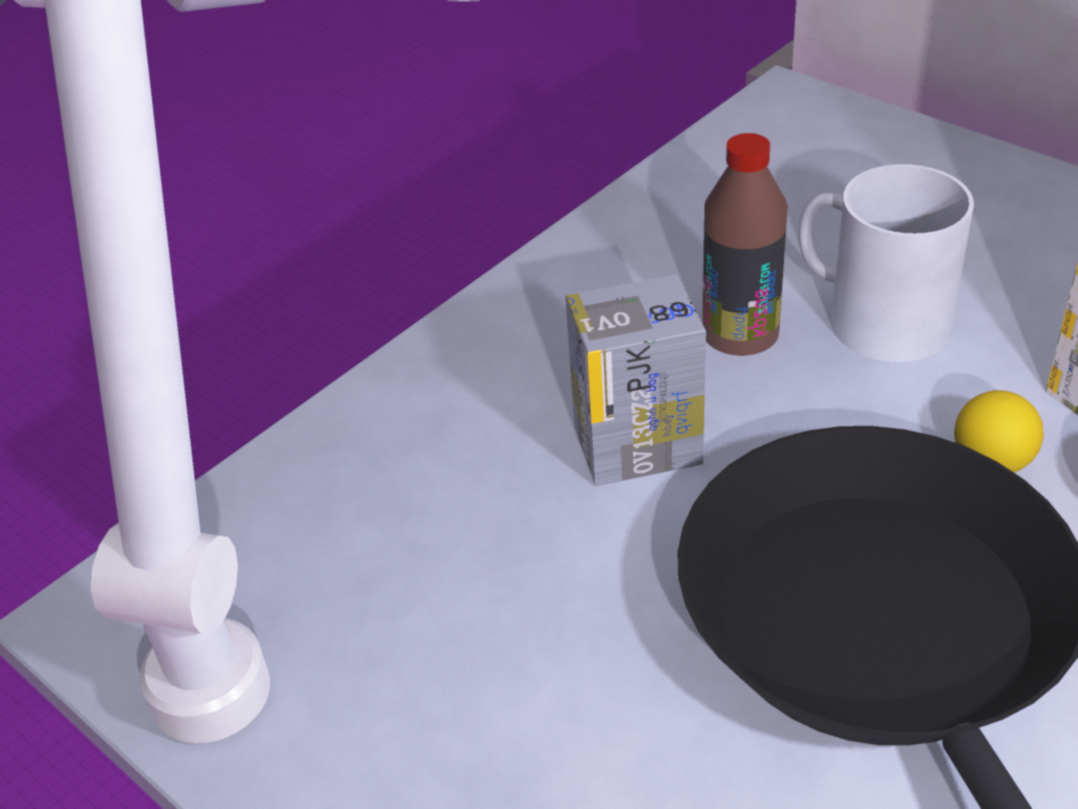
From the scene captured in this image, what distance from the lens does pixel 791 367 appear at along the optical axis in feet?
3.305

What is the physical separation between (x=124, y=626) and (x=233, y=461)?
0.503 feet

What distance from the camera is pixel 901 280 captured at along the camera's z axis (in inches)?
37.55

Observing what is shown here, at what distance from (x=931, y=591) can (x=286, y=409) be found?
1585 millimetres

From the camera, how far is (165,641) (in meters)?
0.753

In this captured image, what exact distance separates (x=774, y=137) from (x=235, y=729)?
73.9 centimetres

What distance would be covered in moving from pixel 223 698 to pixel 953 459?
479 millimetres

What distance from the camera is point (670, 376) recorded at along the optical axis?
0.877 m

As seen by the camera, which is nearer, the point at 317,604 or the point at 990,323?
the point at 317,604

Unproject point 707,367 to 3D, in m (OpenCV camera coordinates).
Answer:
(0.126, -0.028, 1.014)

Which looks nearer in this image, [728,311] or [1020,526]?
[1020,526]

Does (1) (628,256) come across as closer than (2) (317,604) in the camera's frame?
No

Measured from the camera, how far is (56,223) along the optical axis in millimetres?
2738

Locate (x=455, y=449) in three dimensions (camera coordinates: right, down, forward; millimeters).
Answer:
(-59, 32, 967)

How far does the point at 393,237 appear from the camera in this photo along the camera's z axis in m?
2.620

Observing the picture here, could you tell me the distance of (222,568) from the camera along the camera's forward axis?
747 mm

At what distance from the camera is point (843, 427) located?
2.928ft

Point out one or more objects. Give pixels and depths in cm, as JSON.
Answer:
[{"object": "mug", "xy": [891, 269], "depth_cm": 95.0}, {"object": "bottle", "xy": [744, 251], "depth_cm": 95.5}]
